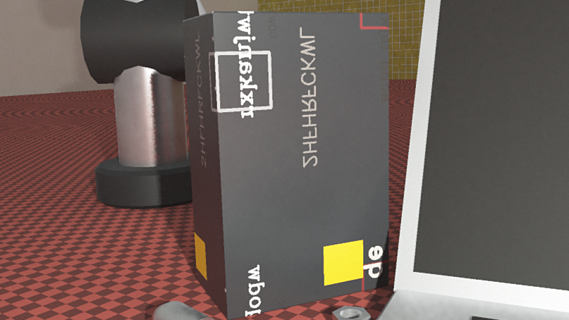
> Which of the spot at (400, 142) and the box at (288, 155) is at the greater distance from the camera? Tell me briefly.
The spot at (400, 142) is the farther one.
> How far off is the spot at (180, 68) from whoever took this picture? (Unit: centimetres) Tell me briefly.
Roughly 51.5 cm from the viewpoint.
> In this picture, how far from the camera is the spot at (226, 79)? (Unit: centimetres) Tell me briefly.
27.1 cm from the camera.
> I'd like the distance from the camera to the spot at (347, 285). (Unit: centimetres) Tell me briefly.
Roughly 31.5 cm from the viewpoint.
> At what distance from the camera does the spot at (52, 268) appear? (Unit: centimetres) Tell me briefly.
About 37.4 cm from the camera.
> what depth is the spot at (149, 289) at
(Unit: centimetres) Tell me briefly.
Around 33.4 cm.
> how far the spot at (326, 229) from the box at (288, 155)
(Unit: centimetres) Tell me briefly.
Around 4.7 cm.
